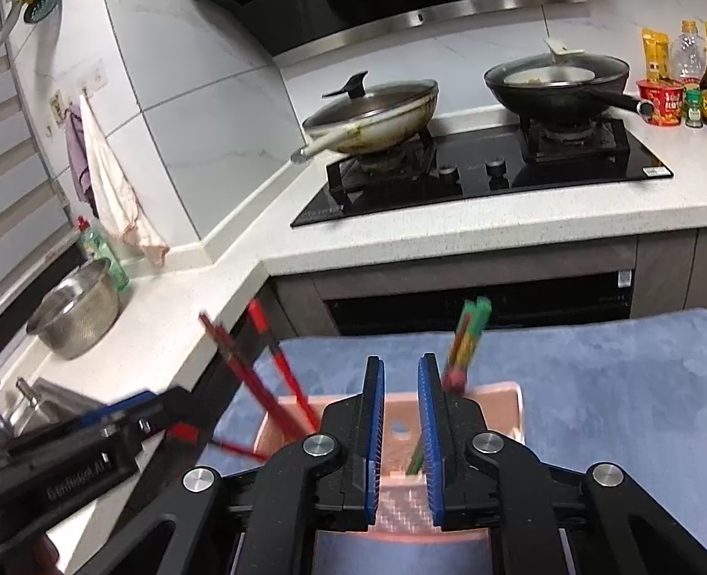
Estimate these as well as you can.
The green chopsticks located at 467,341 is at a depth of 20.7 cm.
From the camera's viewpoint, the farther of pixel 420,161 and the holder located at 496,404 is pixel 420,161.
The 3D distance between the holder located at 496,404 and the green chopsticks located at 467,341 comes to 7.1 cm.
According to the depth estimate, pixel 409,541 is 30.0 cm from the camera.
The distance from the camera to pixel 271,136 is 103.8 cm.
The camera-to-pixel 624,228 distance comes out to 48.6 cm.
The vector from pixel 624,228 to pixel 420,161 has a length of 48.7 cm.
